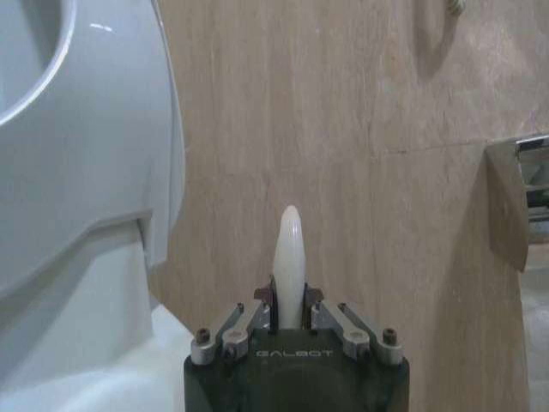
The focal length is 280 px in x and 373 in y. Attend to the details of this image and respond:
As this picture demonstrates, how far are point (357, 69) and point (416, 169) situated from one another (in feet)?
0.521

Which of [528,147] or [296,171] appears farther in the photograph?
[296,171]

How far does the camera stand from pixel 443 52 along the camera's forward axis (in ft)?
1.425

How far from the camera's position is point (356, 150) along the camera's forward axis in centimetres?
46.3

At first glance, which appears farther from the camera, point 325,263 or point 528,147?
point 325,263

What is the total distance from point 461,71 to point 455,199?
150 millimetres

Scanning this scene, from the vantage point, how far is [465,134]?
42.8 centimetres

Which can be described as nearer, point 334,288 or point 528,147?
point 528,147

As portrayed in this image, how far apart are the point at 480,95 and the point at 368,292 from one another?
11.35 inches

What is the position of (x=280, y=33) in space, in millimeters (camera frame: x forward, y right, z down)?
(507, 6, -247)

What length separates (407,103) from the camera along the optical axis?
17.52 inches

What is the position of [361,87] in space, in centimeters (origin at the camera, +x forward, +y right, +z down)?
(46.3, 14.2, -15.7)

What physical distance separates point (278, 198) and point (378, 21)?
281 mm

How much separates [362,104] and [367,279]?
0.717 ft

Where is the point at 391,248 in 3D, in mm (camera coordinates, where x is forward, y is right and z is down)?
(450, 186, 43)

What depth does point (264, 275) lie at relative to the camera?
19.47 inches

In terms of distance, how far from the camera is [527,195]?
34.3cm

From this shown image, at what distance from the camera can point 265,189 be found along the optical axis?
1.615 ft

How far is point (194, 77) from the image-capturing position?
536 millimetres

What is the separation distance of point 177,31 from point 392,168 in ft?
1.487

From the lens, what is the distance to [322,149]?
0.475 metres
